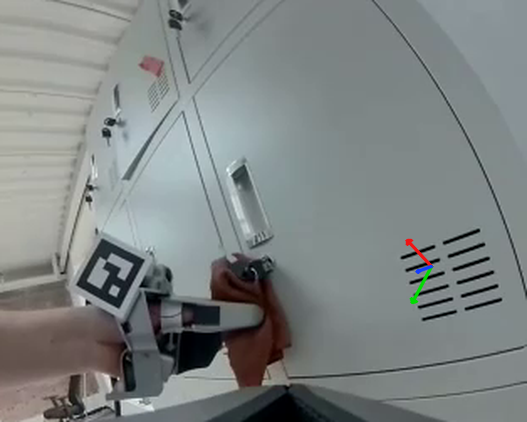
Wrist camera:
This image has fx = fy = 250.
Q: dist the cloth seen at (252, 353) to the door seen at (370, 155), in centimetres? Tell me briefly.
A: approx 22.0 cm
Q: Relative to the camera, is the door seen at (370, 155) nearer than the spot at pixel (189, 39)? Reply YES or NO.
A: YES
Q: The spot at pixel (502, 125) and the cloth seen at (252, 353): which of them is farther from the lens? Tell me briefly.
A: The cloth seen at (252, 353) is the more distant one.
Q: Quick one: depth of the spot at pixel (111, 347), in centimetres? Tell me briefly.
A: It's roughly 20.7 cm from the lens.
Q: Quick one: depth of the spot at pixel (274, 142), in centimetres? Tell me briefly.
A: Around 27.3 cm.
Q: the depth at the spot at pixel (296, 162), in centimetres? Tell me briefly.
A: 25.4 cm, roughly.
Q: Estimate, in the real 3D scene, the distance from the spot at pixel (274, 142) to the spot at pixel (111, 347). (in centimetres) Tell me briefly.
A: My estimate is 26.6 cm.
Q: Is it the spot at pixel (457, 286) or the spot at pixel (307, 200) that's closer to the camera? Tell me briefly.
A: The spot at pixel (457, 286) is in front.
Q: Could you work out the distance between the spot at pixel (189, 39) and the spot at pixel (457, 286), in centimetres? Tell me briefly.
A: Roughly 49.6 cm in a straight line.
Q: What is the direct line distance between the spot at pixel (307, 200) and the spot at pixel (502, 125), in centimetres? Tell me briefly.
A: My estimate is 17.4 cm.
